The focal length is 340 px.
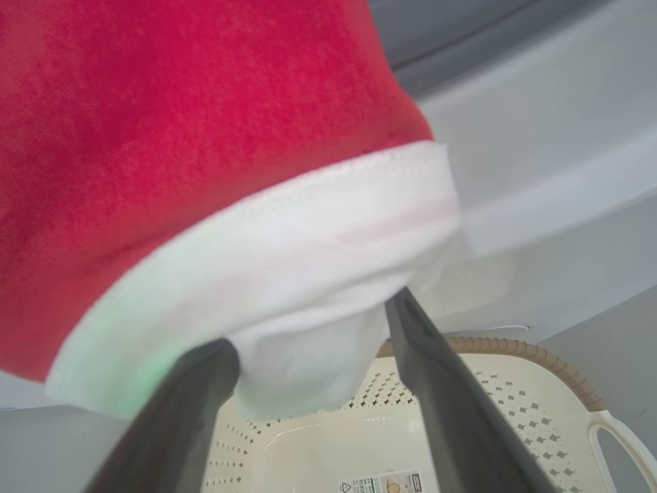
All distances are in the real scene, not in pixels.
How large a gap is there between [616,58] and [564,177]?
5.1cm

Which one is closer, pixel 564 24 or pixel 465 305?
pixel 564 24

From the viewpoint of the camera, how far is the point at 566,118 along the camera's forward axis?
125 millimetres

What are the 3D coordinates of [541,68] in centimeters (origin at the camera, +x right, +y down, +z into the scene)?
(7.0, -5.9, 11.2)

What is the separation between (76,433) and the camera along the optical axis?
30.2cm

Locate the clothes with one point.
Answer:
(120, 136)

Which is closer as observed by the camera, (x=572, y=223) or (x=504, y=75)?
(x=504, y=75)

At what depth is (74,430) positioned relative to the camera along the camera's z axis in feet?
0.995

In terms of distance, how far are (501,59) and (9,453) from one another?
477mm

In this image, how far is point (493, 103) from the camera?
0.395 ft

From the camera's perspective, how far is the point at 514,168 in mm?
143

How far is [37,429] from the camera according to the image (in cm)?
29.8

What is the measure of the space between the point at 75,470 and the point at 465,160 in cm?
41.1

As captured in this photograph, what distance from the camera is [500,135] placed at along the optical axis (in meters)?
0.131

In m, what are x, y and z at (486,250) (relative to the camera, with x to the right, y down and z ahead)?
(0.088, 0.003, 0.188)

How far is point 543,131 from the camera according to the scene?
13.0 centimetres

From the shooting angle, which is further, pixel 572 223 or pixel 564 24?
pixel 572 223
